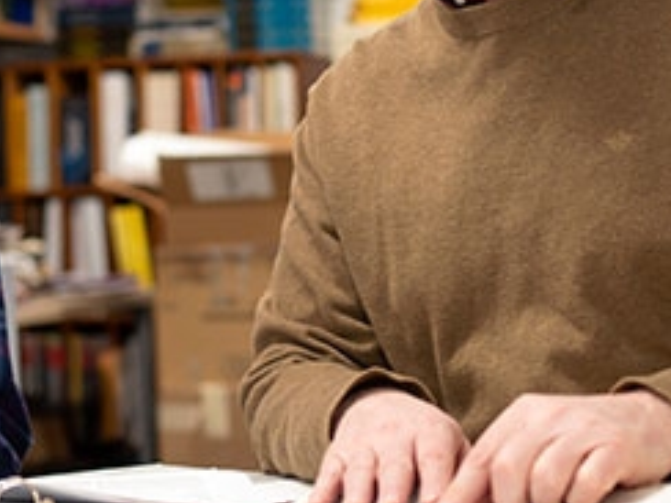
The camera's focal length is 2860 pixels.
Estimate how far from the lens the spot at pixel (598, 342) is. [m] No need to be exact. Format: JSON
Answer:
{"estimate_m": 2.0}
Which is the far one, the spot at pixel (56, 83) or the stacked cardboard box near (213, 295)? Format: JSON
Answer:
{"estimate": "spot at pixel (56, 83)"}
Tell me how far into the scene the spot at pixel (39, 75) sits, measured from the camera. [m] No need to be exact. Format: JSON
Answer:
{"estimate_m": 4.9}
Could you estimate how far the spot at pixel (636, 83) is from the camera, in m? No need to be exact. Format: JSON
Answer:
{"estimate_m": 2.1}
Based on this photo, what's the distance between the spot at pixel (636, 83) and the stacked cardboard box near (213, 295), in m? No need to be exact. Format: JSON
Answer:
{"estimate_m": 2.0}
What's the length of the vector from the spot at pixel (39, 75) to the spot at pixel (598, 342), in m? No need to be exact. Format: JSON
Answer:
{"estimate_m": 3.0}
